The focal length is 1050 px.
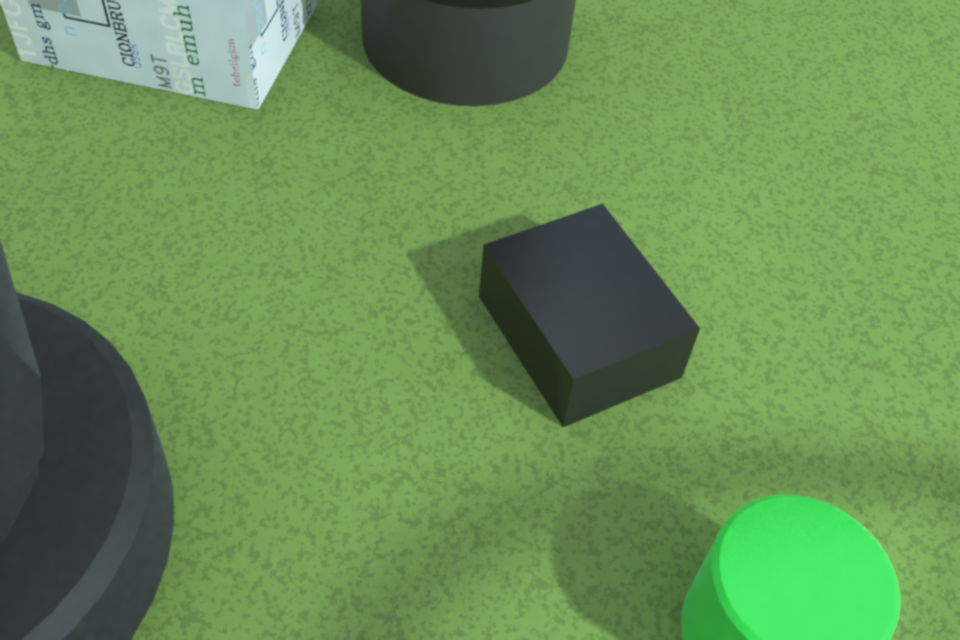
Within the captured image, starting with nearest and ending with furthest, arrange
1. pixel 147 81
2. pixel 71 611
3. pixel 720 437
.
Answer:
pixel 71 611 < pixel 720 437 < pixel 147 81

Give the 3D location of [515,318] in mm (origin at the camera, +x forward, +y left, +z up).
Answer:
(290, -10, 0)

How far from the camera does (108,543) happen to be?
221 mm

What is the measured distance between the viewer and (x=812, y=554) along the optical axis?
0.751 ft

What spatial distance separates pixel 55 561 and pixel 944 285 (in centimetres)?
26.3

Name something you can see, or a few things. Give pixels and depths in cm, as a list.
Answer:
- block (585, 313): 28.1 cm

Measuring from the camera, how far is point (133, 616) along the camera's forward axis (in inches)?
9.31

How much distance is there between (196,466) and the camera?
272 millimetres

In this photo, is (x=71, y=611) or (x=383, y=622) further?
(x=383, y=622)

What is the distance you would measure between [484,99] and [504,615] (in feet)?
0.602

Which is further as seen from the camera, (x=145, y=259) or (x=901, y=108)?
(x=901, y=108)

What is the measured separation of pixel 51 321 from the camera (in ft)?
0.835

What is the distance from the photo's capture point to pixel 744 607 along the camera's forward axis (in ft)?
0.723

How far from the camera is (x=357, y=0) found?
0.397 m

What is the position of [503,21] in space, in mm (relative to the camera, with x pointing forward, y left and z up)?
(338, -8, 96)

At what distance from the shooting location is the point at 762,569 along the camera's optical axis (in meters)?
0.226

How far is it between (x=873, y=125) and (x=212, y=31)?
8.95 inches

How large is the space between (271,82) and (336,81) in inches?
0.88
